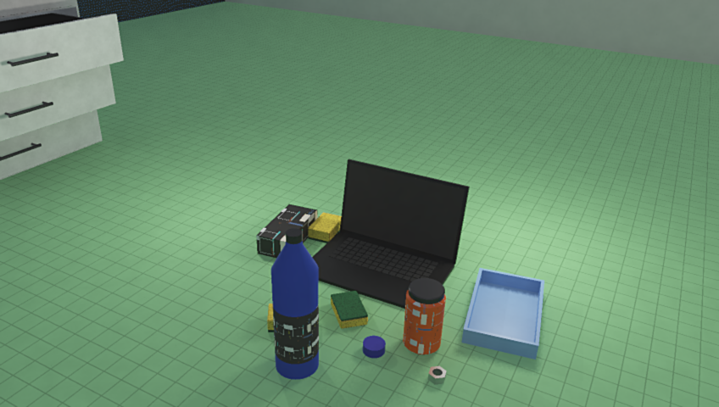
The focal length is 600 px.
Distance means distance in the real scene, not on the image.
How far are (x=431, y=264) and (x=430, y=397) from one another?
0.450 meters

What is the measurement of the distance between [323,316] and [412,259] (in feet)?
1.048

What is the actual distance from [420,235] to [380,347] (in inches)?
16.19

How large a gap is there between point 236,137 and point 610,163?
1.412 meters

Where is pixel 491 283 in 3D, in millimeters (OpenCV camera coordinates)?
(329, 200, 1487)

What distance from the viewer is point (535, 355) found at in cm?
124.7

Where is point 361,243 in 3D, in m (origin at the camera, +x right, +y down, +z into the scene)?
(0.006, 0.109, 1.620)

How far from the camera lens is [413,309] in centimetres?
120.6

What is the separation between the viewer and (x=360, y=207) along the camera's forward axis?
1.632 metres

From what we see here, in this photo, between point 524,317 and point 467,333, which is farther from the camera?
point 524,317

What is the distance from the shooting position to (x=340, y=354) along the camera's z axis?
1.248m

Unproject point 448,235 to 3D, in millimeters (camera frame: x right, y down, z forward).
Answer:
(230, 82, 1537)

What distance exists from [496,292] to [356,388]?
46.8 cm

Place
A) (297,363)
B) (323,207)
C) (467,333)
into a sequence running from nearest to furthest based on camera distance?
(297,363), (467,333), (323,207)

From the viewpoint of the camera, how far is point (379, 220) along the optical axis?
1.616 m

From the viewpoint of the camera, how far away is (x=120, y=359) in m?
1.216

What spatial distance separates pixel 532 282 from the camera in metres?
1.451

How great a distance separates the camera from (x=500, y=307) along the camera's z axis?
1.402m

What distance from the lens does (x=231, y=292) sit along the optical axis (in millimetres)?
1431

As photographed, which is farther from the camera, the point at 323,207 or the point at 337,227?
the point at 323,207

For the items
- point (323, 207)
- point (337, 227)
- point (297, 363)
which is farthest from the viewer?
point (323, 207)

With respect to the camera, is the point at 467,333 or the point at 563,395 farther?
the point at 467,333

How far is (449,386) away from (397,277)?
364 millimetres
